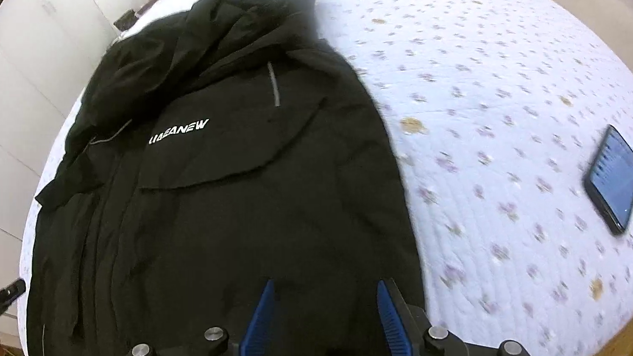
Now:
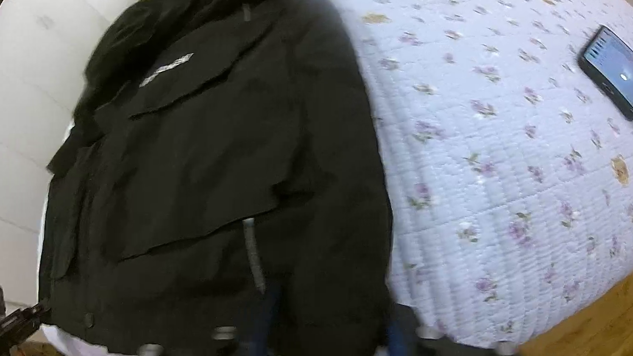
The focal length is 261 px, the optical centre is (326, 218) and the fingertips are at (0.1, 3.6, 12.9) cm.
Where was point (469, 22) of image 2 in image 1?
[497, 138]
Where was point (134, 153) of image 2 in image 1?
[149, 235]
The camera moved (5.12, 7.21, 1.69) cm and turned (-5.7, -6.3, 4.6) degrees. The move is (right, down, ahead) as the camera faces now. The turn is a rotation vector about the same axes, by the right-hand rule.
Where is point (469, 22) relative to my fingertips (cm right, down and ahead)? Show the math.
Same point in image 1: (497, 138)
Lens distortion: too large to triangulate
Estimated depth: about 16.4 cm
Right of the camera: about 13.5 cm
Down from the camera: about -18.5 cm
Offset = (right, down, depth) - fingertips = (13.5, -18.5, 16.4) - (0.1, 3.6, 12.9) = (13.4, -22.1, 3.5) cm
Between the fingers? no
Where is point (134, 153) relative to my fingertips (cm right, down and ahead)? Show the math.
Same point in image 1: (149, 235)
Lens distortion: too large to triangulate
Estimated depth: about 19.6 cm
Right of the camera: about -18.6 cm
Down from the camera: about -6.4 cm
Offset = (right, down, depth) - fingertips = (-18.6, -6.4, 19.6) - (0.1, 3.6, 12.9) = (-18.7, -10.0, 6.7) cm
Between the fingers? no
